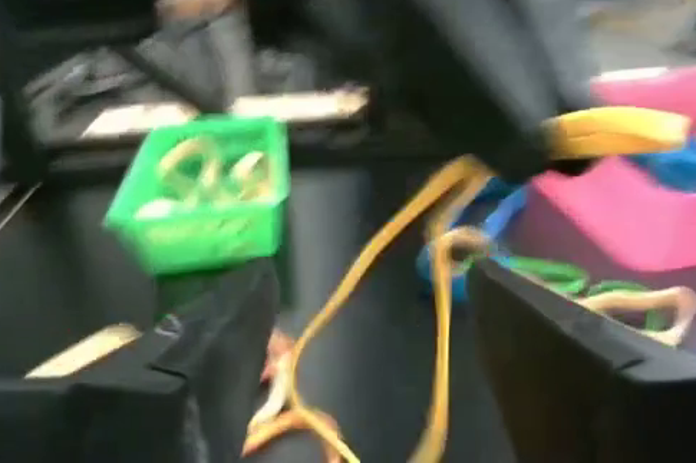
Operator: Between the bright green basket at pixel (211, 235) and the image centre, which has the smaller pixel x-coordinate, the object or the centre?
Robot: The object
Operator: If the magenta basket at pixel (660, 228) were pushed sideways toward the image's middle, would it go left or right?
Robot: Left
